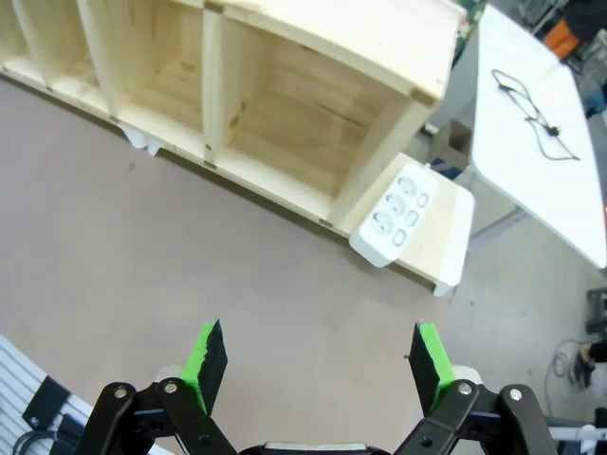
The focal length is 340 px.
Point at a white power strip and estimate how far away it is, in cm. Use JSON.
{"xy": [382, 237], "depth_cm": 47.3}
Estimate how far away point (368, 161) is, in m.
0.36
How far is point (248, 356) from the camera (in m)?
0.46
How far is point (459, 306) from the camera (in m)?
1.59
